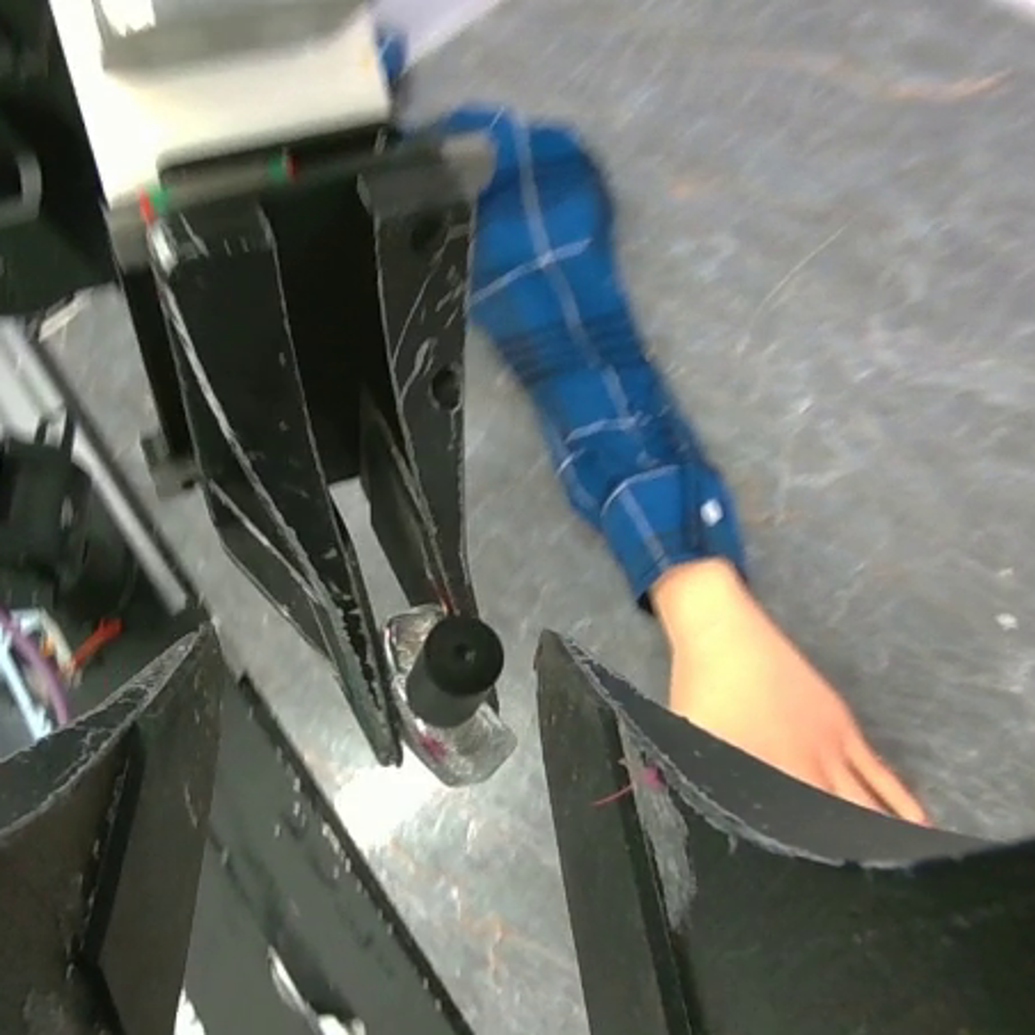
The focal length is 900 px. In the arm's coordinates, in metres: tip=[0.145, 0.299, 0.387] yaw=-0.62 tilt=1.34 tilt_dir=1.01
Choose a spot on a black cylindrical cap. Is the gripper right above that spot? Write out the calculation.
Black cylindrical cap: pixel (459, 662)
Going straight down, the gripper lands at: (424, 708)
Gap right in the picture: about 0.010 m
Gap up in the picture: about 0.003 m
Picture right, in the arm's axes = (cos(yaw), sin(yaw)) = (cos(-0.62), sin(-0.62)) = (0.814, -0.581)
Picture up, in the arm's axes = (-sin(yaw), cos(yaw)) = (0.581, 0.814)
Move = gap right * picture right + gap up * picture up = 0.010 * (0.814, -0.581) + 0.003 * (0.581, 0.814) = (0.010, -0.003) m
Goal = tip + move = (0.145, 0.299) + (0.010, -0.003) = (0.155, 0.296) m
Length of the move = sqrt(0.010^2 + (-0.003)^2) = 0.010 m
Lined up (within 0.02 m)? 0.010 < 0.02, so yes
